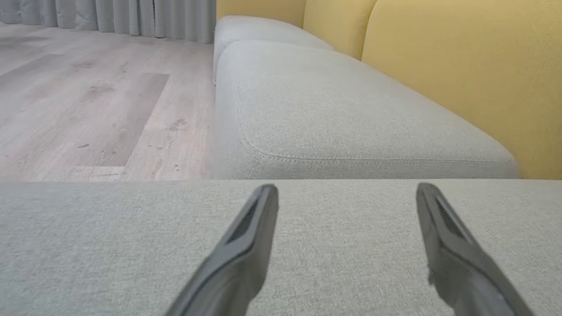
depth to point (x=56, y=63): 2.159 metres
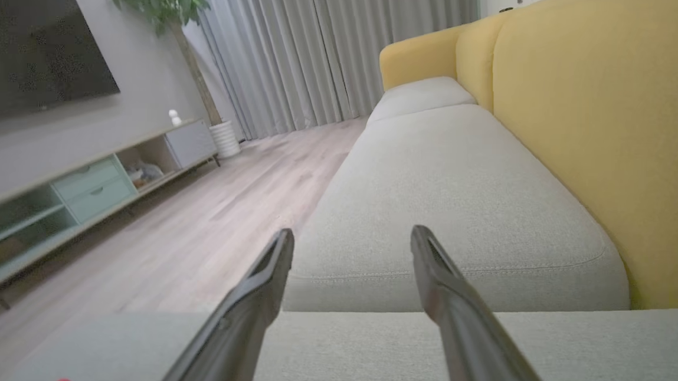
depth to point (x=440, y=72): 2.392 metres
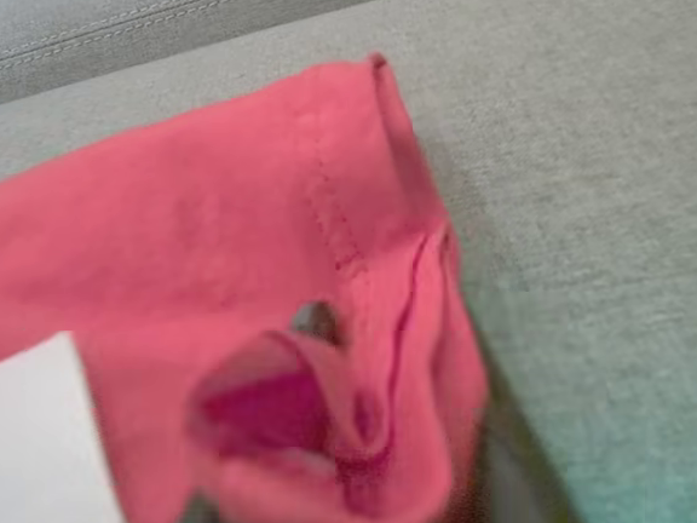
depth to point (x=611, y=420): 0.085 metres
